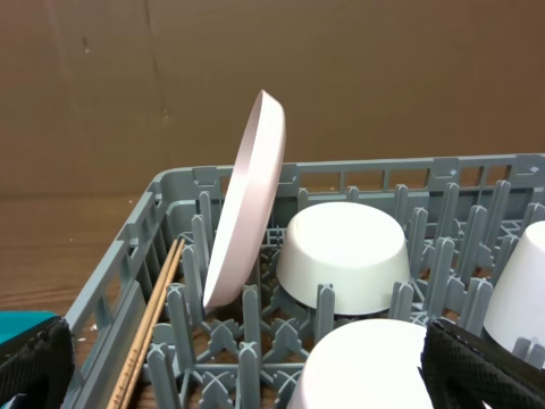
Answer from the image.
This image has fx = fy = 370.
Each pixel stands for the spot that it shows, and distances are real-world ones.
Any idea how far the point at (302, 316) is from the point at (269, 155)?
The distance from the point at (302, 316) to the point at (269, 155) is 17.1 centimeters.
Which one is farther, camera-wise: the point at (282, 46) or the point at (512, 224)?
Comparing the point at (282, 46) with the point at (512, 224), the object at greater depth is the point at (282, 46).
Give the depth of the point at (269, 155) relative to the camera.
Along the camera's viewing axis, the point at (269, 155) is 23.4 centimeters out.
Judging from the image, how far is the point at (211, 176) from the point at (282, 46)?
The point at (211, 176) and the point at (282, 46) sit about 23.4 centimeters from each other.
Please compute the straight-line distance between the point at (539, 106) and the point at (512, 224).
The point at (539, 106) and the point at (512, 224) are 24.7 centimeters apart.
